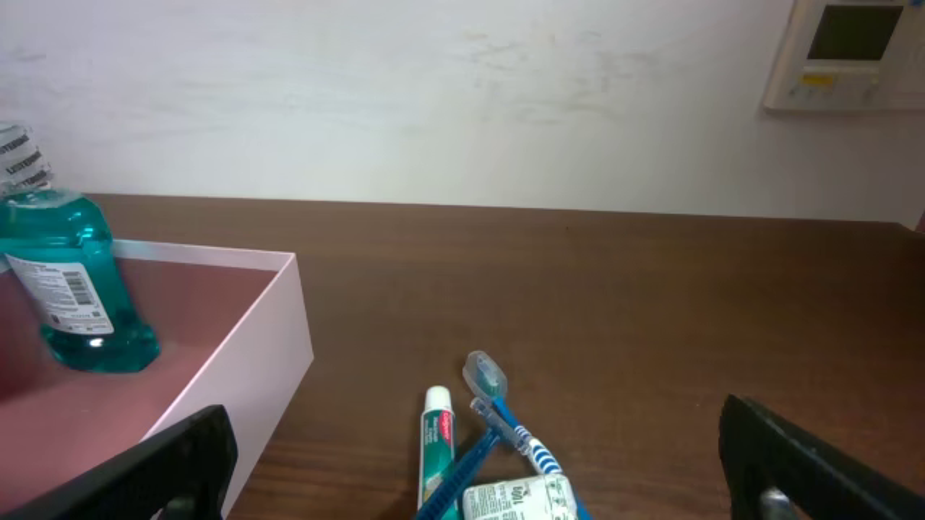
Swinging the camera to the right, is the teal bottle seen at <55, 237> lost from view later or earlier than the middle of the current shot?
earlier
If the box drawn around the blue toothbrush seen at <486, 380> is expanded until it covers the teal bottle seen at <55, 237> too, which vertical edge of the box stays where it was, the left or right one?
right
